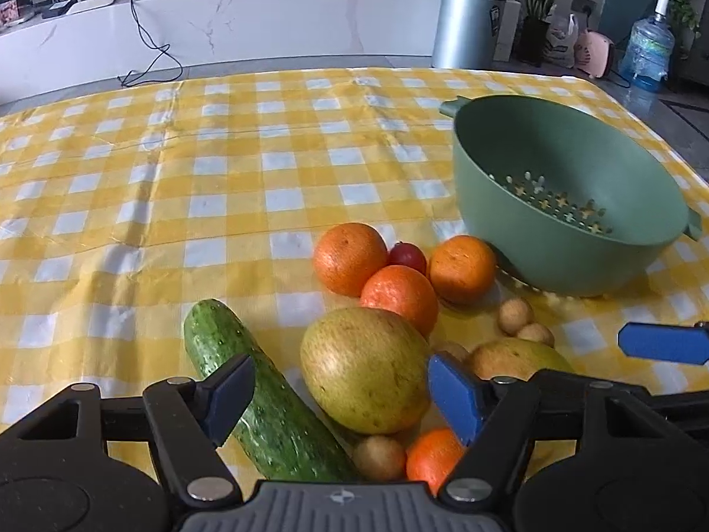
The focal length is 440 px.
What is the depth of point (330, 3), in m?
1.492
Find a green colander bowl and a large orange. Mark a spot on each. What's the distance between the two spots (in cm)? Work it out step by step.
Green colander bowl: at (576, 209), depth ≈ 36.6 cm
Large orange: at (396, 289), depth ≈ 24.1 cm
Gap across the image ≈ 19.8 cm
Depth gap = 36.6 - 24.1 = 12.5 cm
Distance = sqrt(gap across the image^2 + depth gap^2) = sqrt(19.8^2 + 12.5^2) = 23.4 cm
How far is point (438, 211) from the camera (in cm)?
35.0
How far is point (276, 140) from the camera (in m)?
0.415
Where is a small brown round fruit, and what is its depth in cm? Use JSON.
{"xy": [376, 457], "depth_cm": 18.9}
